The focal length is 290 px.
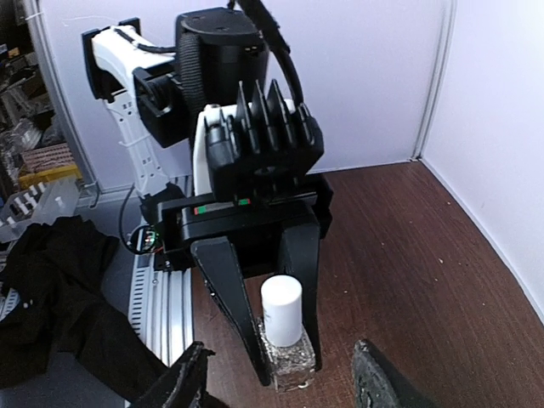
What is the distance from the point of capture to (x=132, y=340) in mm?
392

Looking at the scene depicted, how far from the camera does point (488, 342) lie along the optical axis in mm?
403

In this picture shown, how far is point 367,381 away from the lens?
7.6cm

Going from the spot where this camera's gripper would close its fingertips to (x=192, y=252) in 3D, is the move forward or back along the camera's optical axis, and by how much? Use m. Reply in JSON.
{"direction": "forward", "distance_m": 0.042}

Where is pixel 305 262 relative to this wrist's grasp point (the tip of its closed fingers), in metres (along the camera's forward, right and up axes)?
(0.048, 0.013, 0.025)

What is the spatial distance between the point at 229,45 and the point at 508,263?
2.438 feet

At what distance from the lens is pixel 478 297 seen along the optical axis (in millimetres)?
479

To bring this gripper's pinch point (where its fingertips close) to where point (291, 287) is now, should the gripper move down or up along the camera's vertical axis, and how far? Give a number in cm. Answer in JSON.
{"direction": "up", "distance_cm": 2.2}

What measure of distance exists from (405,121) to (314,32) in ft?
1.33

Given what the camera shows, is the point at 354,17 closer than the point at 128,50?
No

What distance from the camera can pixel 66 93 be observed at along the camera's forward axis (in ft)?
1.75

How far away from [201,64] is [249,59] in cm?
2.8

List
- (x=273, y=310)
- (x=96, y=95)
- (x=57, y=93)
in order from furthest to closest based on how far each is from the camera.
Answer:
(x=57, y=93), (x=96, y=95), (x=273, y=310)

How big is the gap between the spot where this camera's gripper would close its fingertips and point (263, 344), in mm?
30

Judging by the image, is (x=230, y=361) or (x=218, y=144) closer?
(x=218, y=144)

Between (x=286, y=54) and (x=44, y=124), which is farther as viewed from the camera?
(x=44, y=124)

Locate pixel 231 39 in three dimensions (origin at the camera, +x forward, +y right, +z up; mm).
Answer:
(141, -24, 89)

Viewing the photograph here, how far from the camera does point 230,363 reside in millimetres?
418

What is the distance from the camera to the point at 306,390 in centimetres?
38.3

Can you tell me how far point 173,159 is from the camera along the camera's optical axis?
74.7 cm

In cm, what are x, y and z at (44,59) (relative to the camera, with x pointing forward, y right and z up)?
(45.1, -52.5, 32.5)

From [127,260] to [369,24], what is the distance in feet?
2.59

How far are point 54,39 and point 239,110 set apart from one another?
2.271 feet

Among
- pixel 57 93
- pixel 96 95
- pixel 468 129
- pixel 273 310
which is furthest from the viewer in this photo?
pixel 468 129

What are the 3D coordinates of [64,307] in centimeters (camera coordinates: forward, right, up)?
(40.9, -39.1, -19.4)

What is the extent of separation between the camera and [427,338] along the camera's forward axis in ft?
1.41

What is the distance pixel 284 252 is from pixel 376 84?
0.71 m
